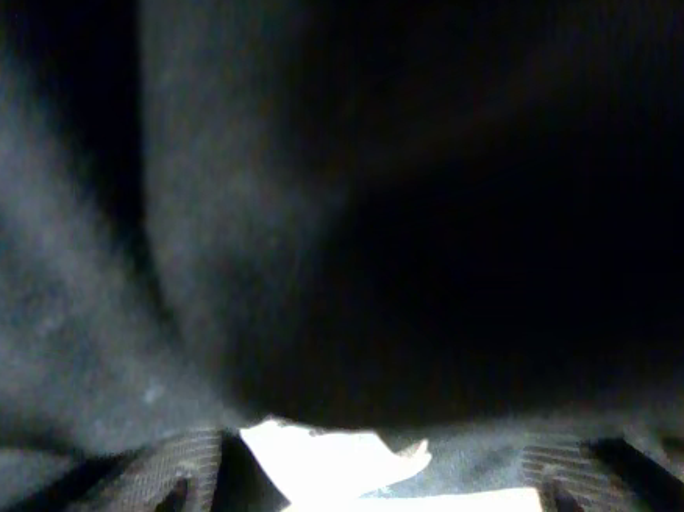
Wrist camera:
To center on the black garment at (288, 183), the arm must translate left.
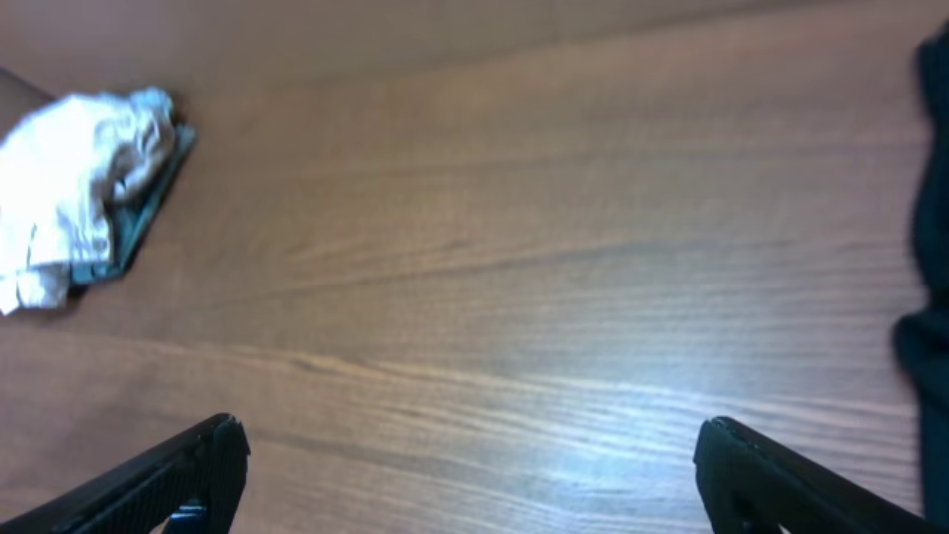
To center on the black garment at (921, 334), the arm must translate right.
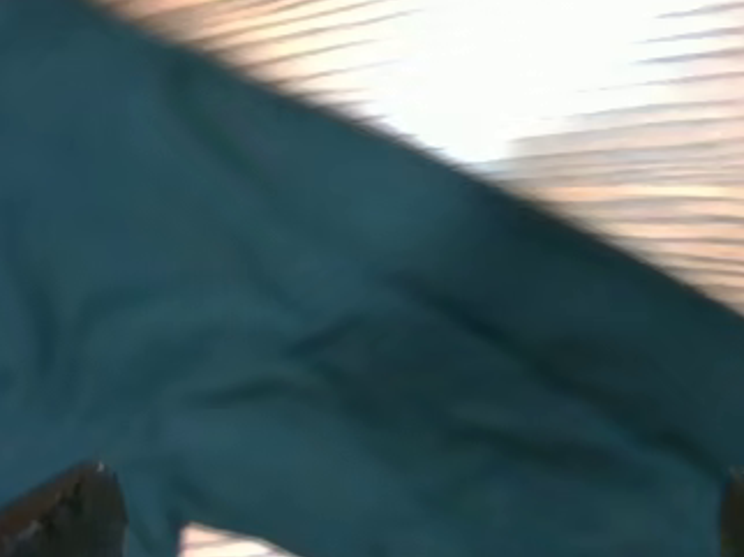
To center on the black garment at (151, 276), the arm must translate left.
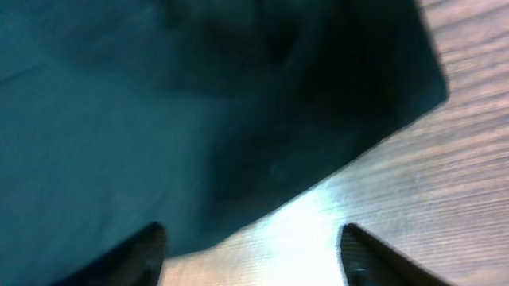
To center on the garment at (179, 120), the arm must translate left.
